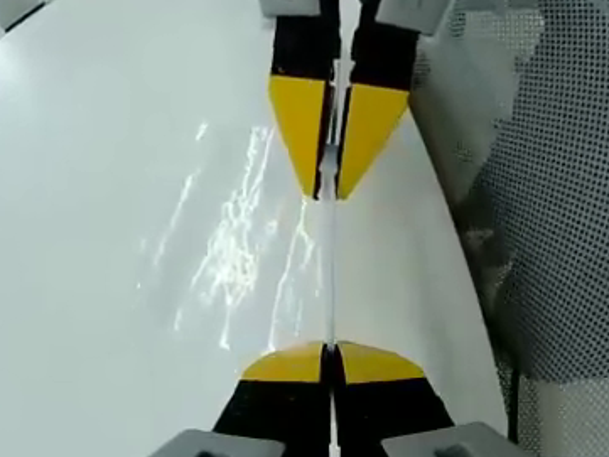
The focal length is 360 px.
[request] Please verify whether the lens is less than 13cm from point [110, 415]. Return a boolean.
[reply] False
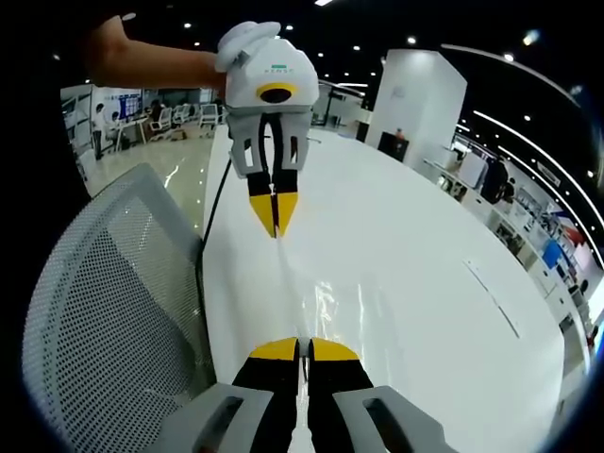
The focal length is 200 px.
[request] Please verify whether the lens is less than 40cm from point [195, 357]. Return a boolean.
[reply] True
